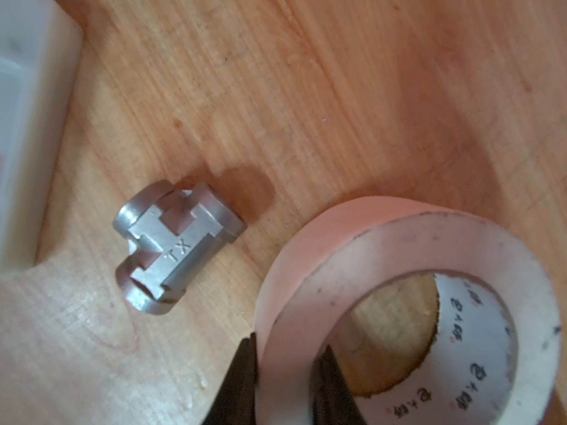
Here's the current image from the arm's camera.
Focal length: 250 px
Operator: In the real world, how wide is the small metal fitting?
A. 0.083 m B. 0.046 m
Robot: B
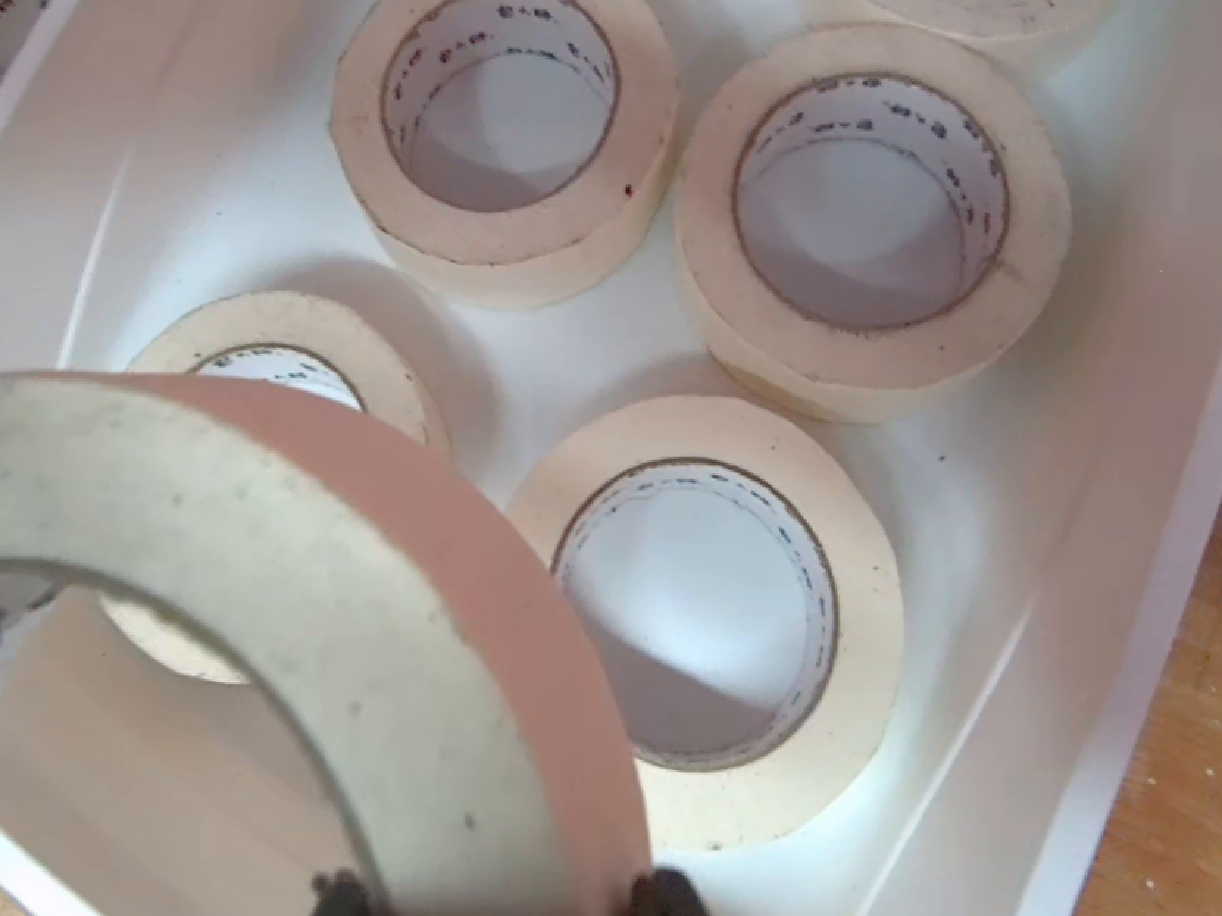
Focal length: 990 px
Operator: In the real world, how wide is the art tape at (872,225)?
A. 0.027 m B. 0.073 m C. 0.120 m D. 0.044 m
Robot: C
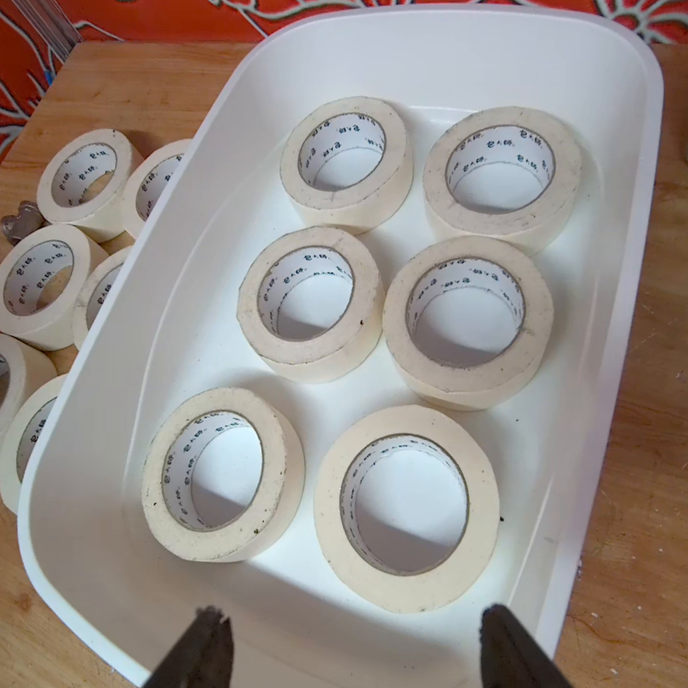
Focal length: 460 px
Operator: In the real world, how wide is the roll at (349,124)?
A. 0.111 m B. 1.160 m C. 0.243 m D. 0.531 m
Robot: A
